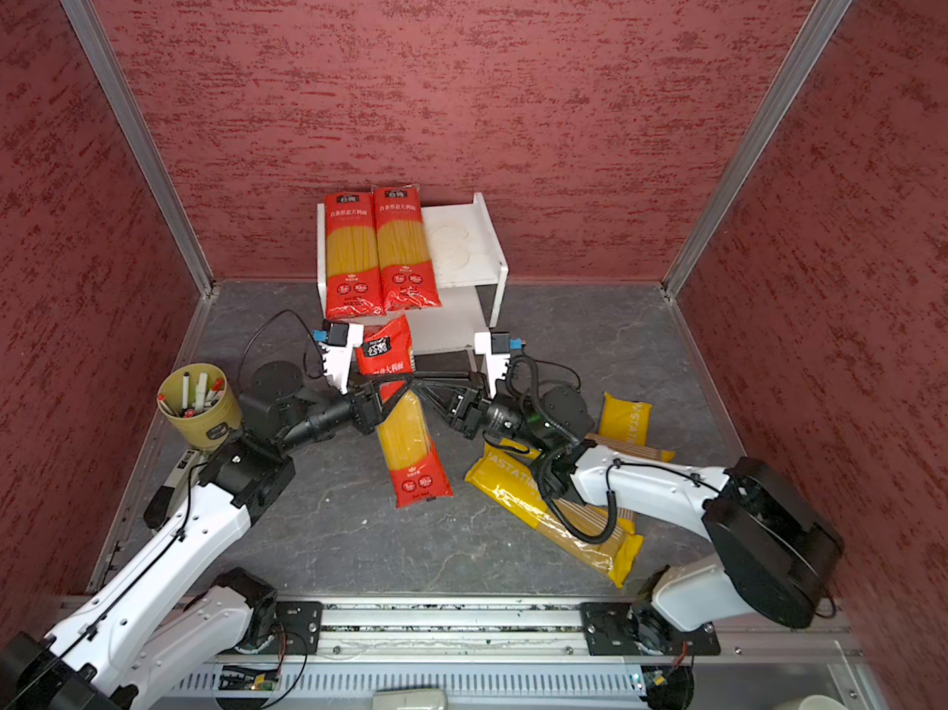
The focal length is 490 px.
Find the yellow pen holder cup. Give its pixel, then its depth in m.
(186, 392), 0.897 m
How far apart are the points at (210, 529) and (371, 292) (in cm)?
37.4
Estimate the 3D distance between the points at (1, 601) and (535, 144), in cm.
112.6
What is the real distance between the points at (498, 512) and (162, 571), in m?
0.58
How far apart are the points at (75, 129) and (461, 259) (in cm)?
66.4
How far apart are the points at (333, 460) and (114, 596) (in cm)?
51.5
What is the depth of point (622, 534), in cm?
82.1
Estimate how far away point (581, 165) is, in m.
1.01
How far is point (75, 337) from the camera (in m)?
0.80
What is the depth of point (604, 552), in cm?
80.4
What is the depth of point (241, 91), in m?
0.89
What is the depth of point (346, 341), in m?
0.62
